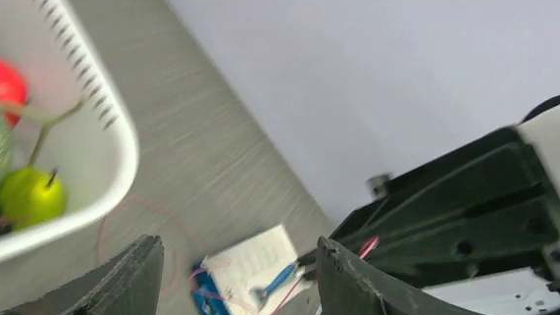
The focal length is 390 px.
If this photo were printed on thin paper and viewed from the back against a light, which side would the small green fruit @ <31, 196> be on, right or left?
right

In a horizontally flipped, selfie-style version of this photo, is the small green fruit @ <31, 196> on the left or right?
right

